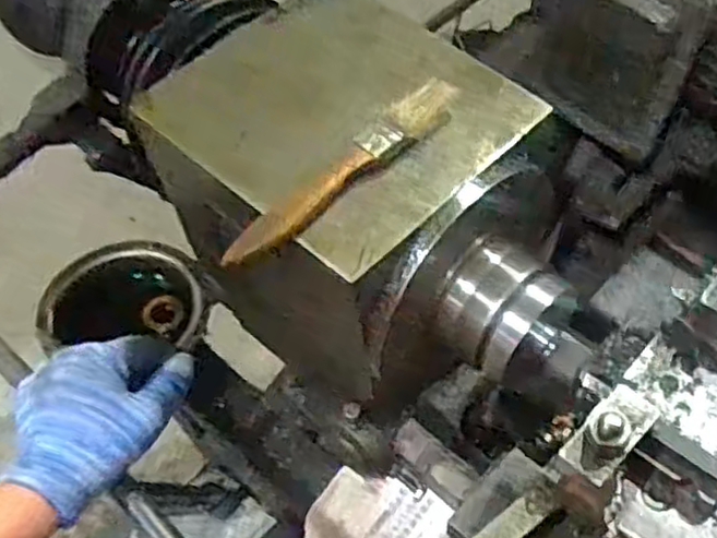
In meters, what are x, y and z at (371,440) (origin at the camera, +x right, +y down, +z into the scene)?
(0.010, 0.114, 0.502)

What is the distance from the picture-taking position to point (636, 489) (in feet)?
1.27

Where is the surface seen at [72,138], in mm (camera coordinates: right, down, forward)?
(-193, -87, 577)

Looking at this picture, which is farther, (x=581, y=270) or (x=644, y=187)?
(x=581, y=270)

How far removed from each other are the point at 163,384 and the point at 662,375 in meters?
0.30

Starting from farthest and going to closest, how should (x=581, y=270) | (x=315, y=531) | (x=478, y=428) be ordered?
(x=581, y=270) → (x=315, y=531) → (x=478, y=428)

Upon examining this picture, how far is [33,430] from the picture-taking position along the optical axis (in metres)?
0.47

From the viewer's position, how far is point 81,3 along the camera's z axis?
0.56m

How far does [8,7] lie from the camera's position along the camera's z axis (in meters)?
0.65

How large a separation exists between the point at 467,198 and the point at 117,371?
0.24 metres

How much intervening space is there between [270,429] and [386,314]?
30.8 cm

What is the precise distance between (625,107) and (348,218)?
0.30 metres

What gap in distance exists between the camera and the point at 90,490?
17.81 inches

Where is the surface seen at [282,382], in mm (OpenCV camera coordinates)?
(-63, 99, 669)

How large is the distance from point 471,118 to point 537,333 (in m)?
0.12

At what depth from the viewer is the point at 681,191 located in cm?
76.0

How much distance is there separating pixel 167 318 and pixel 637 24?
453 mm

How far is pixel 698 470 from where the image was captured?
37.0 cm

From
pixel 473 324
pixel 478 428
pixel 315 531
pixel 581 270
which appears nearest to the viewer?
pixel 473 324

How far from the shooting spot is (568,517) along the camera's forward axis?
1.363ft

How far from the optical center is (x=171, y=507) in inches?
26.27

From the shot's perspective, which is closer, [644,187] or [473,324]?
[473,324]
